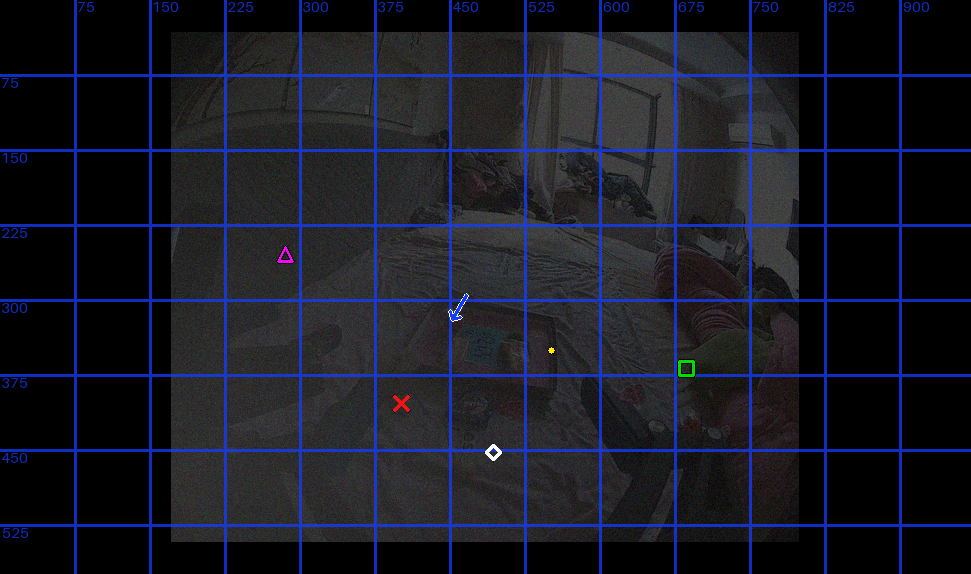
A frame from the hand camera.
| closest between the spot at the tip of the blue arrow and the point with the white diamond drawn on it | The point with the white diamond drawn on it. |
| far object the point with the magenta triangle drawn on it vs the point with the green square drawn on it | The point with the magenta triangle drawn on it. |
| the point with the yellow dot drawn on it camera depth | 513 millimeters. |
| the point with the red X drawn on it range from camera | 356 millimeters. |
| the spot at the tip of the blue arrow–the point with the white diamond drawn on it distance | 294 millimeters. |
